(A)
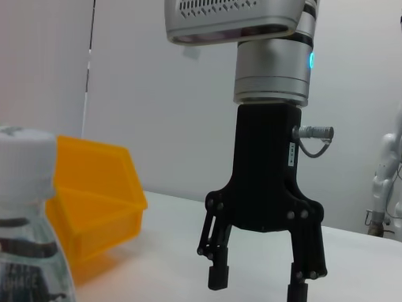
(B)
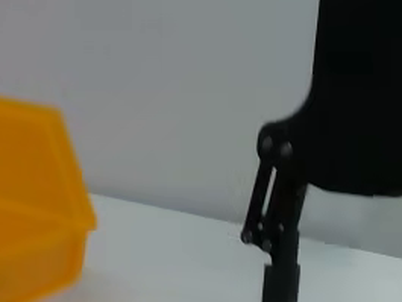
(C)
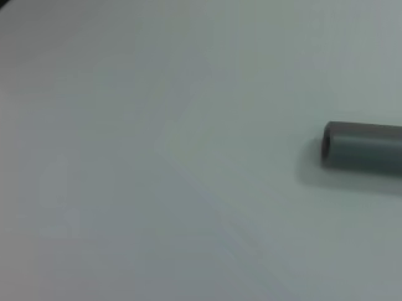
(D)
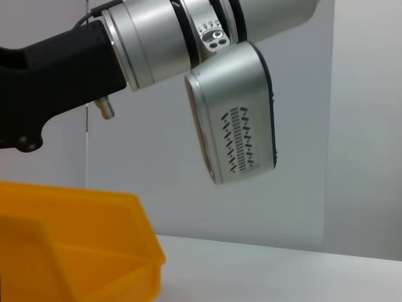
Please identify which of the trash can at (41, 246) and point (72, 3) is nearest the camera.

The trash can at (41, 246), it seems.

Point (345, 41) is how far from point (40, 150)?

Straight line: 194.8cm.

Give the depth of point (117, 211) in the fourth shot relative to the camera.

About 50.5cm.

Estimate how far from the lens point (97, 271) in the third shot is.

It's about 20.0cm away.

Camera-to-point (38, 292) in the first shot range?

It's about 15.5cm away.

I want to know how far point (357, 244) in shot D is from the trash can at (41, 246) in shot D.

228.2cm or so.

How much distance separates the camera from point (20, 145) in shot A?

The camera is 13.7cm from point (20, 145) in shot A.

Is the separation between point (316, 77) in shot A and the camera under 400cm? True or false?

true

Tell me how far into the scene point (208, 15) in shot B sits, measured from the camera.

The camera is 84.1cm from point (208, 15) in shot B.

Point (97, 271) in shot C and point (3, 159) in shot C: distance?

approx 4.0cm

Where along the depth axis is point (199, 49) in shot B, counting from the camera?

It's 84.6cm away.

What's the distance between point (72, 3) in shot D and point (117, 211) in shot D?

They're about 45.8cm apart.

